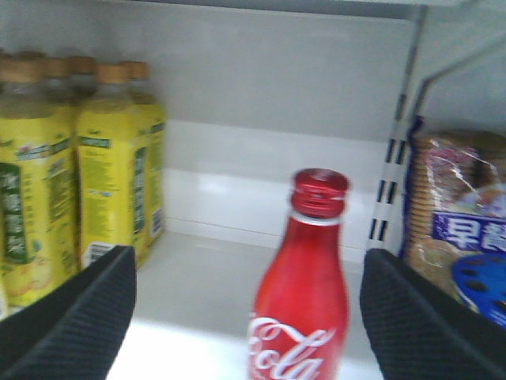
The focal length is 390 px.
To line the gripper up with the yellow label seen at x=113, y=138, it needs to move 12.8 centimetres to the left.
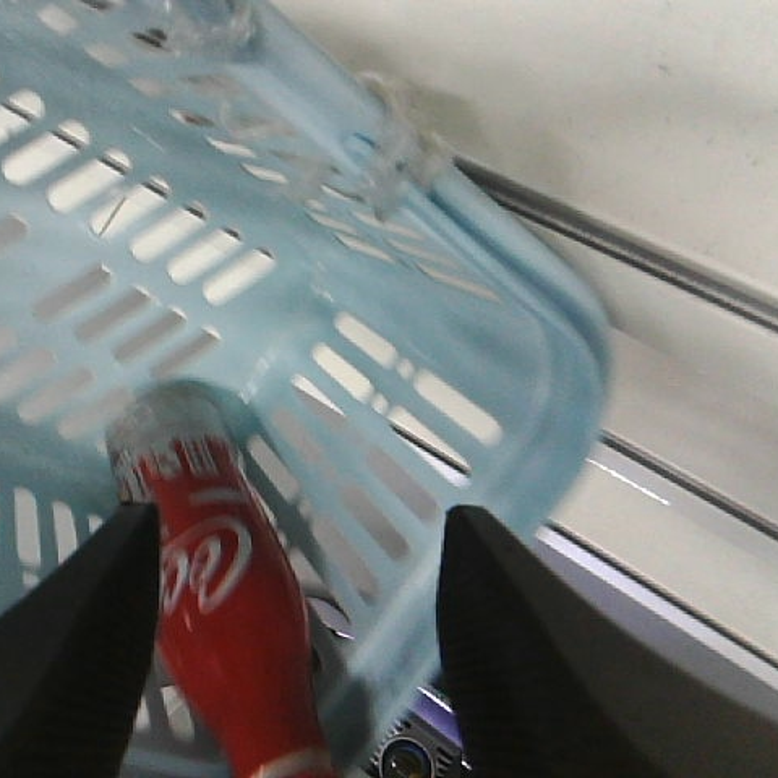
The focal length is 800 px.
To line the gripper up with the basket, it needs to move 9.4 centimetres to the left.
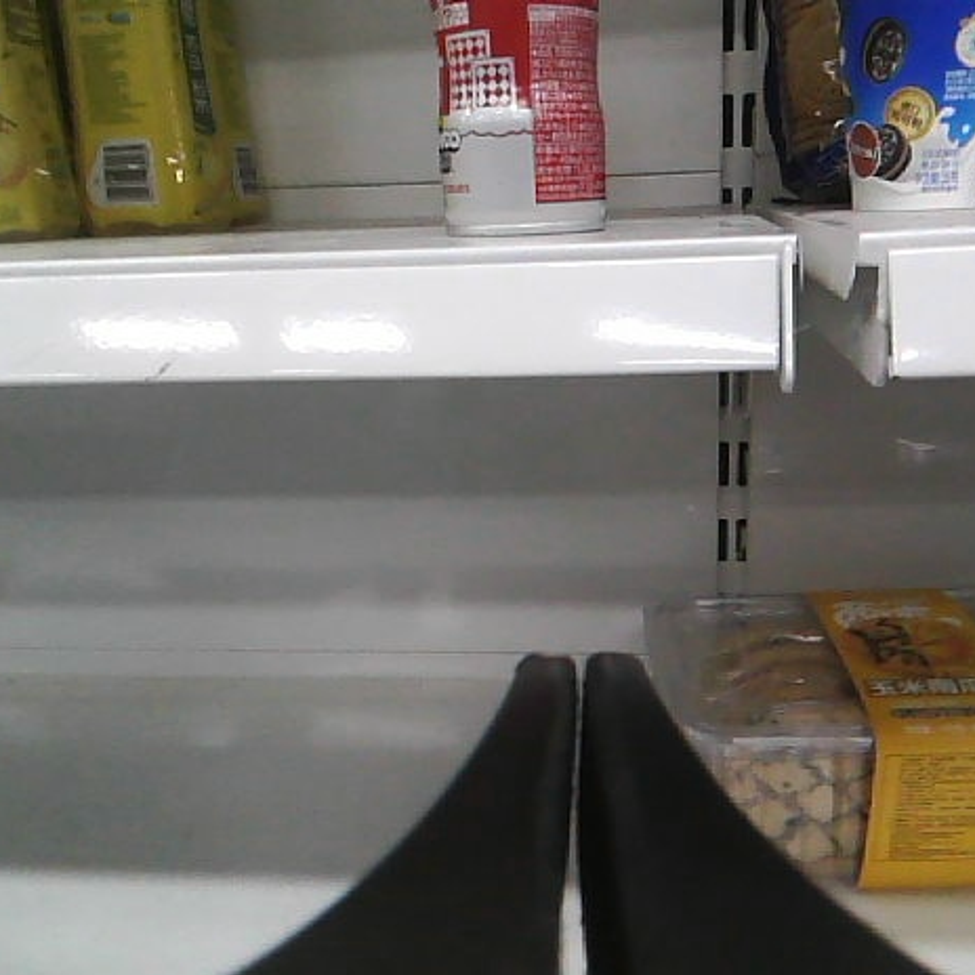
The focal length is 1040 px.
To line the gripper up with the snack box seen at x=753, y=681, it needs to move 8.2 centimetres to the right.
